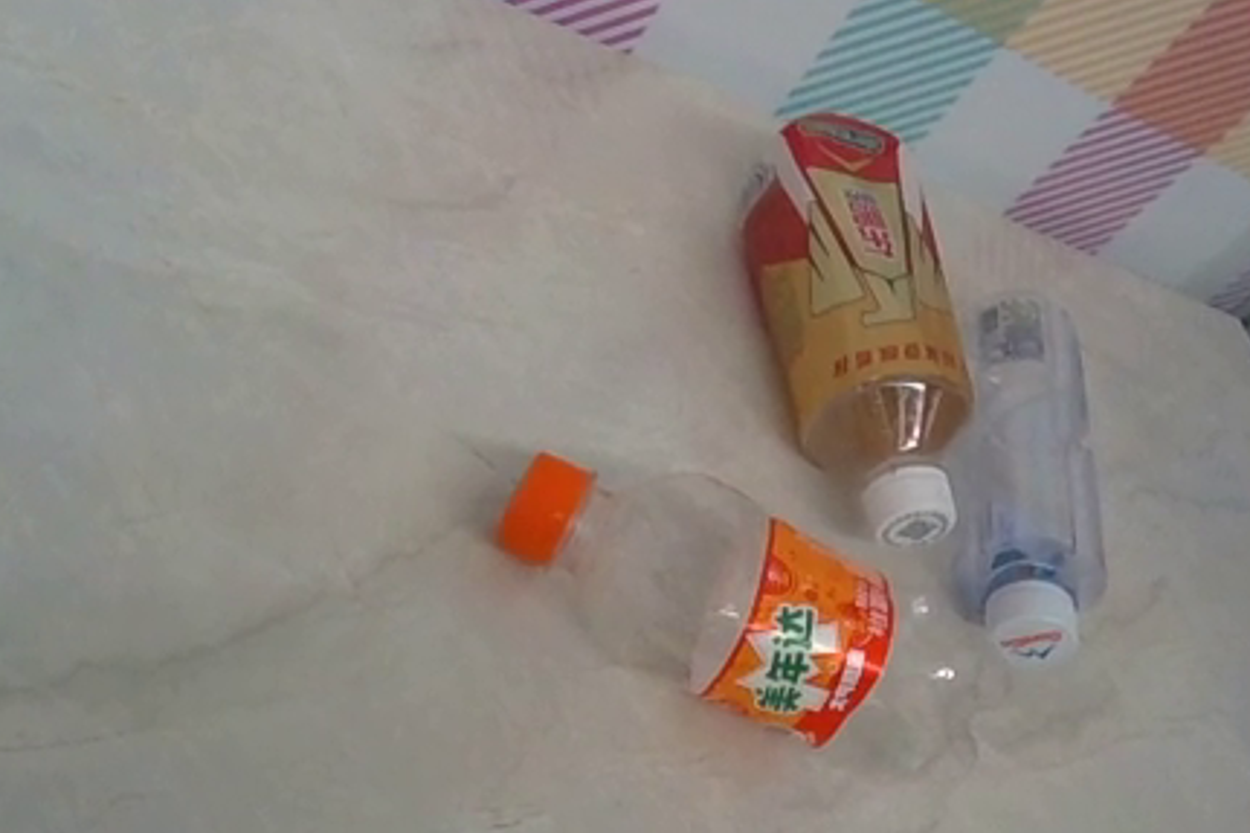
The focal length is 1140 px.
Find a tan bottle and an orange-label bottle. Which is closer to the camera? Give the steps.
Tan bottle: at (836, 230), depth ≈ 42.9 cm
Orange-label bottle: at (801, 671), depth ≈ 31.5 cm
Depths: 31.5 < 42.9
Answer: orange-label bottle
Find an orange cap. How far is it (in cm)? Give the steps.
Location: (537, 515)
Endpoints: (520, 555), (566, 461)
Size in pixels = sqrt((566 - 520)^2 + (555 - 461)^2) = 105 px
Actual size ≈ 2.9 cm
Depth = focal length * actual size / size in pixels = 1140 * 2.9 / 105 = 31.5 cm
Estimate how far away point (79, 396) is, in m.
0.290
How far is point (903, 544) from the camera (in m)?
0.406
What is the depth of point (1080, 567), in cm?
41.4
